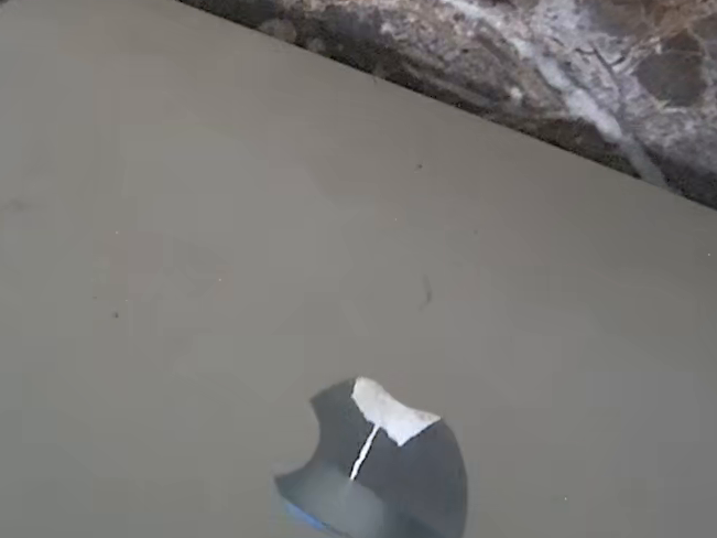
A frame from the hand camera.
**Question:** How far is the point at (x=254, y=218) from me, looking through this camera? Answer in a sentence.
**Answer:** I'd say 0.160 m.

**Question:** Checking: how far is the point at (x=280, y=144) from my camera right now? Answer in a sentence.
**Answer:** I'd estimate 0.180 m.

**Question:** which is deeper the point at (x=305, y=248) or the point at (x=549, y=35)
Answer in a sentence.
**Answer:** That would be the point at (x=549, y=35).

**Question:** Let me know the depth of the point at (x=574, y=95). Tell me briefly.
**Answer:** Roughly 0.208 m from the viewpoint.

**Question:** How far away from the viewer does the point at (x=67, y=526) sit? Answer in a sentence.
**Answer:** The camera is 0.105 m from the point at (x=67, y=526).

